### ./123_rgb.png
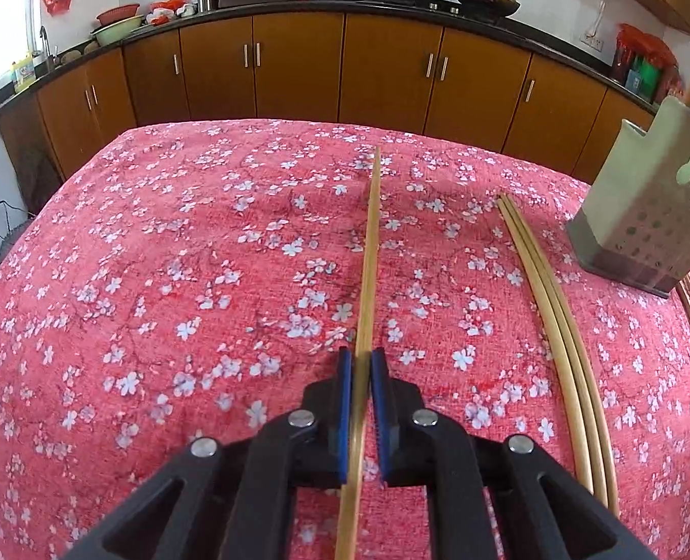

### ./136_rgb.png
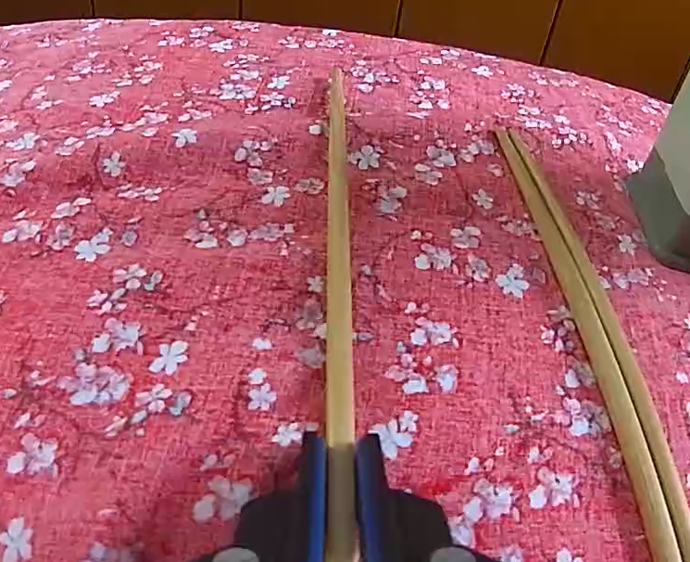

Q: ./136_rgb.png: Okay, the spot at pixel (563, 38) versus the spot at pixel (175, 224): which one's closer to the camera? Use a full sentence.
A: Between the spot at pixel (563, 38) and the spot at pixel (175, 224), the one that comes first in depth is the spot at pixel (175, 224).
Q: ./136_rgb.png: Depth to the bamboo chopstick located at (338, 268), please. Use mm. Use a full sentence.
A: The depth of the bamboo chopstick located at (338, 268) is 159 millimeters.
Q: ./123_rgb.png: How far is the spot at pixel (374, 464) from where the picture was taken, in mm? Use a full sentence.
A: From the lens, the spot at pixel (374, 464) is about 100 millimeters away.
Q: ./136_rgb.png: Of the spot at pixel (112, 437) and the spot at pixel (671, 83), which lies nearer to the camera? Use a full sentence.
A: Of the spot at pixel (671, 83) and the spot at pixel (112, 437), the one nearer the lens is the spot at pixel (112, 437).
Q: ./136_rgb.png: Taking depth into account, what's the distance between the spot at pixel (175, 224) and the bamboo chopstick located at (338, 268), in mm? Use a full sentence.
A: The 3D distance between the spot at pixel (175, 224) and the bamboo chopstick located at (338, 268) comes to 52 millimeters.
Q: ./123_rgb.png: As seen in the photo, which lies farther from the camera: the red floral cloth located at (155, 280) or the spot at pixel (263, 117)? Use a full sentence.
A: Of the red floral cloth located at (155, 280) and the spot at pixel (263, 117), the one sitting further away is the spot at pixel (263, 117).
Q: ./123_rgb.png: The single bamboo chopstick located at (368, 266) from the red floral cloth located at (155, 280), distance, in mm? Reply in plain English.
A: Straight-line distance, the single bamboo chopstick located at (368, 266) to the red floral cloth located at (155, 280): 112 millimeters.
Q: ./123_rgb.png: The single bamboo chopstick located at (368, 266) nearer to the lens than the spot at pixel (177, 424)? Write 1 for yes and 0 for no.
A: 0
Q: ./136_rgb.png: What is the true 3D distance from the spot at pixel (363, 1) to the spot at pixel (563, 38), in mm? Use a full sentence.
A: The vector from the spot at pixel (363, 1) to the spot at pixel (563, 38) has a length of 496 millimeters.
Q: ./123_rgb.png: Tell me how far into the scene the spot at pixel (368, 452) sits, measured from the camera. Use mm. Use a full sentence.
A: Relative to the camera, the spot at pixel (368, 452) sits at a depth of 103 millimeters.
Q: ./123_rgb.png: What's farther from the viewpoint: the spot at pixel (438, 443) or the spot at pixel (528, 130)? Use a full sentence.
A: Depth comparison of the spot at pixel (438, 443) and the spot at pixel (528, 130): the farther is the spot at pixel (528, 130).
